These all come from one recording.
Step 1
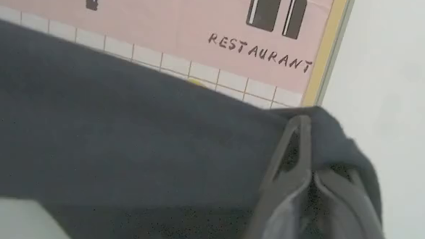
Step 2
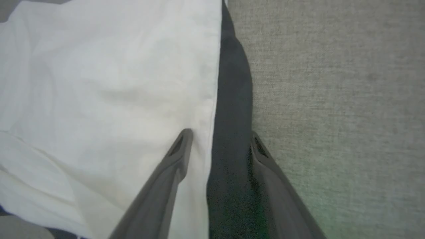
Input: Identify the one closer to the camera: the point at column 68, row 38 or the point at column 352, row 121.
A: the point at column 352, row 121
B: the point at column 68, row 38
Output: A
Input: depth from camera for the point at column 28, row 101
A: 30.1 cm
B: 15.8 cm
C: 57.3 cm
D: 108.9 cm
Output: B
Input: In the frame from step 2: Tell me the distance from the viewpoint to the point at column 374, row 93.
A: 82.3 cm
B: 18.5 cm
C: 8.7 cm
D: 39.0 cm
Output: C
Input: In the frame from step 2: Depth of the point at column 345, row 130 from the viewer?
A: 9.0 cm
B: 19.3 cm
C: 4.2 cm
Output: A
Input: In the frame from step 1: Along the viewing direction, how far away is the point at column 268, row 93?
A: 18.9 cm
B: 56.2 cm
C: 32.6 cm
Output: B
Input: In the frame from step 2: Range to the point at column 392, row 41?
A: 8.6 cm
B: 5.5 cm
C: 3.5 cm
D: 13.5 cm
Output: A
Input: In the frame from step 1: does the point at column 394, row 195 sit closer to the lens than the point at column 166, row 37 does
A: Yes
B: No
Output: B
